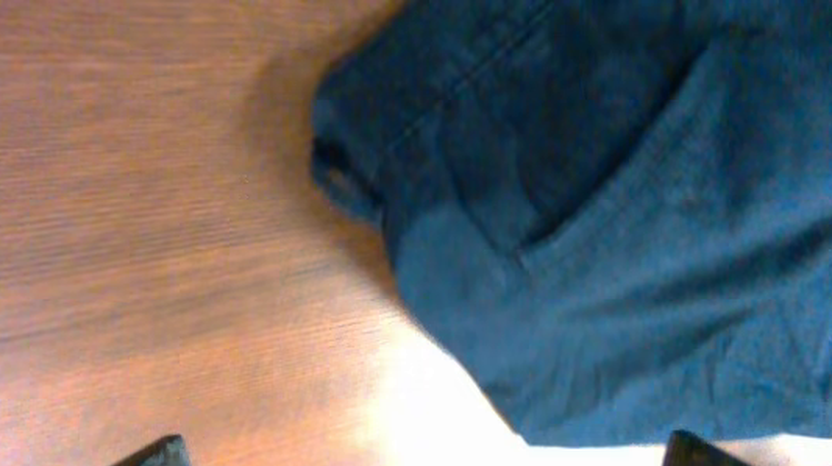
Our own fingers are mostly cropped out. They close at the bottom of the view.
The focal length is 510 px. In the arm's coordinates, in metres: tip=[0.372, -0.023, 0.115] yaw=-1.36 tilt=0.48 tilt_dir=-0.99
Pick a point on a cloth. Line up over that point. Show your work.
Cloth: pixel (628, 165)
Going straight down, the gripper lands at: (292, 280)
Gap right in the image ≈ 0.122 m
Gap up in the image ≈ 0.048 m
Image right, in the arm's axes = (cos(yaw), sin(yaw)) = (cos(-1.36), sin(-1.36)) = (0.209, -0.978)
Image up, in the arm's axes = (-sin(yaw), cos(yaw)) = (0.978, 0.209)
Move = gap right · image right + gap up · image up = 0.122 · (0.209, -0.978) + 0.048 · (0.978, 0.209) = (0.072, -0.109) m
New position = tip + move = (0.372, -0.023) + (0.072, -0.109) = (0.444, -0.132) m
Distance to move = √(0.072² + (-0.109)²) = 0.131 m
Already lined up (within 0.02 m)? 0.131 ≥ 0.02, so no
